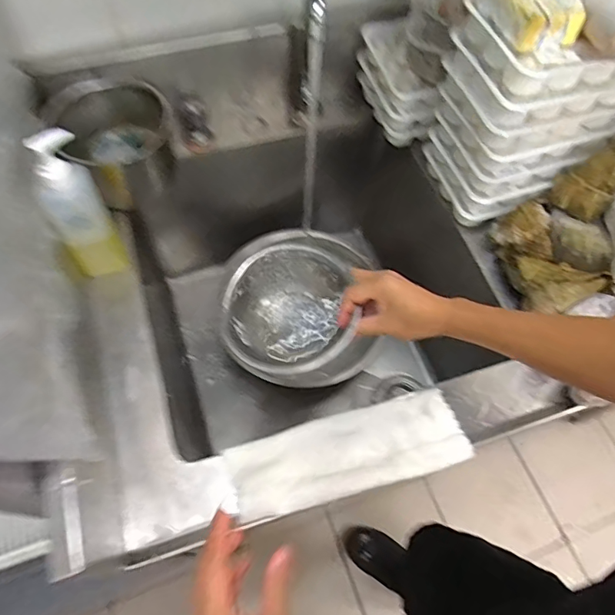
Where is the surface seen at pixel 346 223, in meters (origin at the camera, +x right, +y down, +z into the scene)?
(0.096, -0.208, 1.180)

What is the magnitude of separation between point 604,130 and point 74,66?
0.782 meters

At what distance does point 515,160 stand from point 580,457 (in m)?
1.133

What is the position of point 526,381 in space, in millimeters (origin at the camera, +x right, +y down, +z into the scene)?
(305, 103, 665)

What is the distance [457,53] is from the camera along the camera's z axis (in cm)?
64.1

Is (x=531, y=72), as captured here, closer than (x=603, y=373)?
No

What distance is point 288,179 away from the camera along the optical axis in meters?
1.002

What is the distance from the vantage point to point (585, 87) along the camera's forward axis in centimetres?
61.0

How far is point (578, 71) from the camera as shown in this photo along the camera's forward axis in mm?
573

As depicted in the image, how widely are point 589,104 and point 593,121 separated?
0.052m

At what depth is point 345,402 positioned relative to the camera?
39.62 inches

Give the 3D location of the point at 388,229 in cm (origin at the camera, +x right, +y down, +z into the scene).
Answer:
(19.7, -19.0, 116.1)

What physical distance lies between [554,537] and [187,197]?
1.340m

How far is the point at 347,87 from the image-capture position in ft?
2.966

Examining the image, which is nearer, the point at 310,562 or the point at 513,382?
the point at 513,382

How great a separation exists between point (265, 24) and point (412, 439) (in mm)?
712

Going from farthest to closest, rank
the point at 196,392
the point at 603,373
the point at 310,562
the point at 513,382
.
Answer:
the point at 310,562
the point at 196,392
the point at 513,382
the point at 603,373

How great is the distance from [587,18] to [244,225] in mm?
724

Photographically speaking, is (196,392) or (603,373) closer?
(603,373)

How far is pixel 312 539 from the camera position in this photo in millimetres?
1304

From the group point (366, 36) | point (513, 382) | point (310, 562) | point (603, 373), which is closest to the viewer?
point (603, 373)

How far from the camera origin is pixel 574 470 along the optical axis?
4.631 ft

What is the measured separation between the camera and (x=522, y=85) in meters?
0.582
